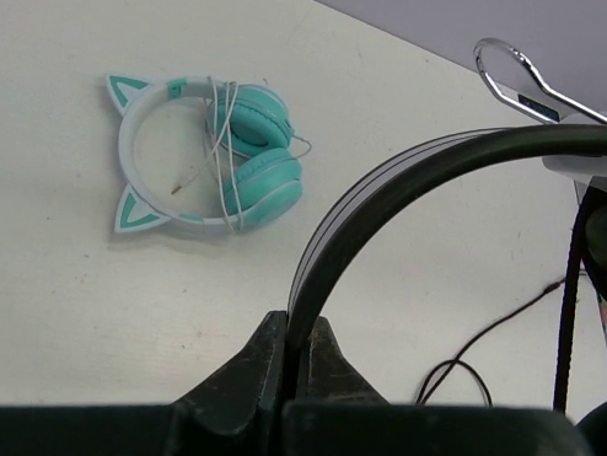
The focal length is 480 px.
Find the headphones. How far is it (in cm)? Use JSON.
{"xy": [248, 124], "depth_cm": 49.2}
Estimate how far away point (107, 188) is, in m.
0.472
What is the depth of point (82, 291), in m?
0.434
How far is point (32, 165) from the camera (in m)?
0.445
